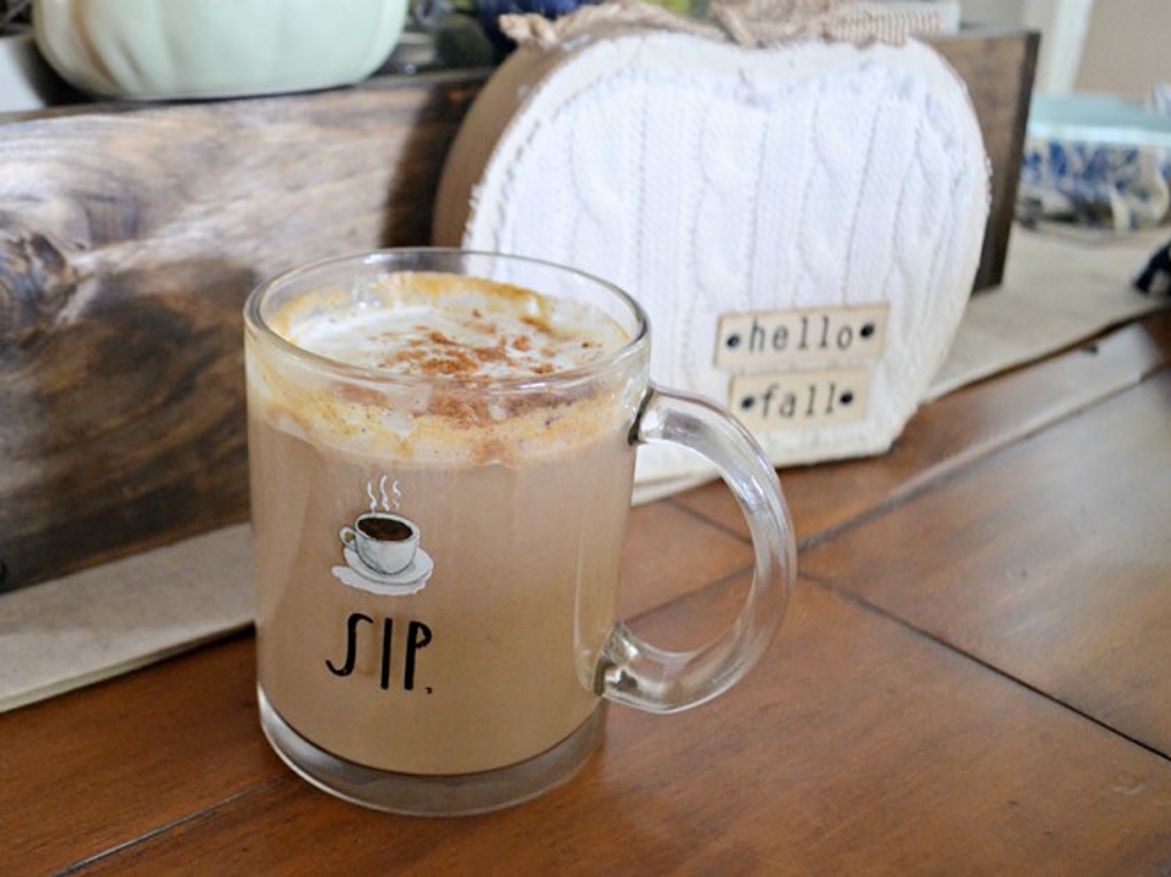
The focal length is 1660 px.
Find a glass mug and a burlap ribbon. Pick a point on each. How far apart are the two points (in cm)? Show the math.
Glass mug: at (467, 526), depth ≈ 38.3 cm
Burlap ribbon: at (734, 18), depth ≈ 53.3 cm
Gap in the image plane ≈ 17.3 cm
Depth gap = 53.3 - 38.3 = 15.0 cm
Straight-line distance = √(gap in the image plane² + depth gap²) = √(17.3² + 15.0²) = 22.9 cm
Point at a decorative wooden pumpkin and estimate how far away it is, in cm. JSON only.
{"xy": [742, 218], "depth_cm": 54.5}
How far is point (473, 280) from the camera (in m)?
0.450
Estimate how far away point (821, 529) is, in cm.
52.2
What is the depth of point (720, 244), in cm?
54.4
